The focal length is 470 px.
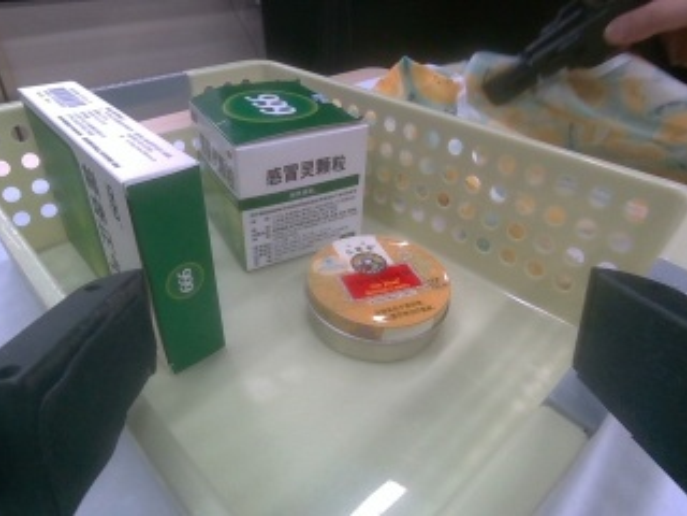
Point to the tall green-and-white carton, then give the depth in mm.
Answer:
[129, 216], 157 mm

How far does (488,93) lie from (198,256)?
30.8cm

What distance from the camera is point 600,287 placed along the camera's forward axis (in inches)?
3.52

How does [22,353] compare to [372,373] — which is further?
[372,373]

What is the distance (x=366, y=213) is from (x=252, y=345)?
133 millimetres

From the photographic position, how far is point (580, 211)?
8.61 inches

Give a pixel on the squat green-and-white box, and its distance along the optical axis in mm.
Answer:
(286, 170), 239 mm

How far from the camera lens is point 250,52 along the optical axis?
170.2cm

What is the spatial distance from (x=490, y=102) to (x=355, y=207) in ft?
0.640

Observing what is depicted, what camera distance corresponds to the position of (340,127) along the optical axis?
24.5 centimetres

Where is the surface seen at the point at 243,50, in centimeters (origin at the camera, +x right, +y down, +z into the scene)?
(-36.6, -75.6, 167.9)

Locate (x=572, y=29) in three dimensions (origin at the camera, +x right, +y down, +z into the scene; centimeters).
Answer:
(17.3, -17.4, 36.2)

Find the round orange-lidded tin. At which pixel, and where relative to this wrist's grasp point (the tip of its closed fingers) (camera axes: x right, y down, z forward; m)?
(378, 295), offset (0.013, 0.010, 0.104)

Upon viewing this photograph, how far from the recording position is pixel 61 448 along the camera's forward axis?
6.0cm

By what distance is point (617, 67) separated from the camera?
0.356 metres

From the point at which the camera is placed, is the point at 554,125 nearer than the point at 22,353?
No

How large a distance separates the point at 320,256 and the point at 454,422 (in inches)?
3.90

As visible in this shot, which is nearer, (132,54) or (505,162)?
(505,162)

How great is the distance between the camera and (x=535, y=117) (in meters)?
0.388

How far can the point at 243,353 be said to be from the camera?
0.214 meters
